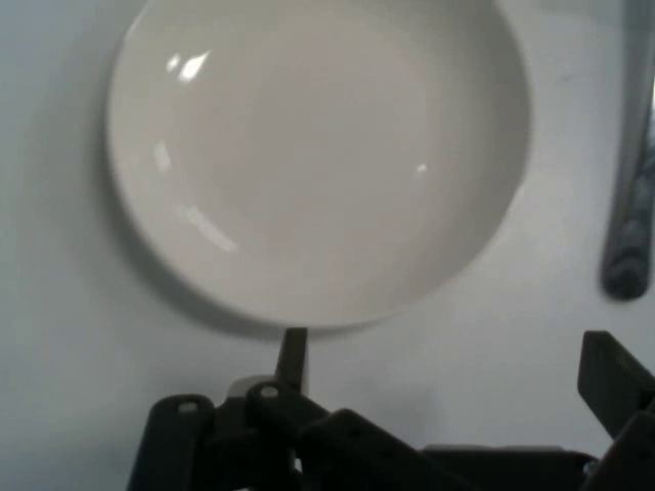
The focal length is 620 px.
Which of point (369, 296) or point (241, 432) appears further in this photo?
point (369, 296)

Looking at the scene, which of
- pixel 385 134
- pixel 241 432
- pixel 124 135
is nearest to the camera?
pixel 241 432

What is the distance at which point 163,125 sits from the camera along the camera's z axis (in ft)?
0.893

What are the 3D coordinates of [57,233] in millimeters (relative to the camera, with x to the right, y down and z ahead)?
(-119, -5, 275)

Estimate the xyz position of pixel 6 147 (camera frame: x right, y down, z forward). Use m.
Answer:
(-0.144, -0.043, 0.279)

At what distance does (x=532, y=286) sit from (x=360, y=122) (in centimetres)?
11.2

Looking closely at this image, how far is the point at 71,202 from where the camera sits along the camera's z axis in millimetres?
278

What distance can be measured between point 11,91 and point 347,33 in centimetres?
15.7

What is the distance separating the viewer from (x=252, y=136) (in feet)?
0.932

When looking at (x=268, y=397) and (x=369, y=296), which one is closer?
(x=268, y=397)

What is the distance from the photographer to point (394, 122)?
11.47 inches

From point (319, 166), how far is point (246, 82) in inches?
2.07

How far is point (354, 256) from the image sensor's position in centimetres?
27.6

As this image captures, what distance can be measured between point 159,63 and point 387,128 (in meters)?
0.106

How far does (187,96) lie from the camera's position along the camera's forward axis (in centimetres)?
28.0

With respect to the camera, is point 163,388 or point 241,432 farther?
point 163,388

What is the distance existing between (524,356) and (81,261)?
0.204 meters

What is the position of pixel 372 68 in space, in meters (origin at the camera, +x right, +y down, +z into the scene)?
(0.021, -0.085, 0.297)

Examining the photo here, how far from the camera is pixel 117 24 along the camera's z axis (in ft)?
0.962

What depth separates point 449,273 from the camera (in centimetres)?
26.1

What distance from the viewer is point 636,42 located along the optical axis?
0.316 metres

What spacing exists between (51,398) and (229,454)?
17.5 centimetres

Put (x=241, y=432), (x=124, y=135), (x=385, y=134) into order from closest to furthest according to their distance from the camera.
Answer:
(x=241, y=432) < (x=124, y=135) < (x=385, y=134)
